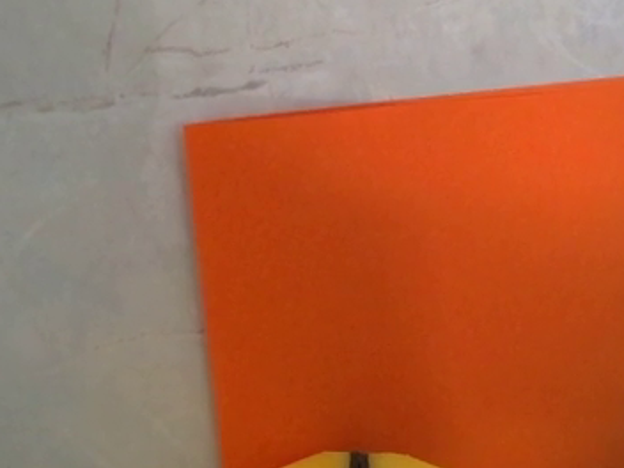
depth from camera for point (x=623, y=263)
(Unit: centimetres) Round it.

Roughly 11 centimetres from the viewpoint.

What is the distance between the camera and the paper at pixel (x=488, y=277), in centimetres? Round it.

It's about 10 centimetres away.

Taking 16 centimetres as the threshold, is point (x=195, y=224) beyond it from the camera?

no

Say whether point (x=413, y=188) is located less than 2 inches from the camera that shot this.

no

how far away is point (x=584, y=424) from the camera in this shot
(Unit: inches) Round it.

I'd estimate 4 inches.

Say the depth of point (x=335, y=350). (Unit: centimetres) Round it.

Looks like 9 centimetres.

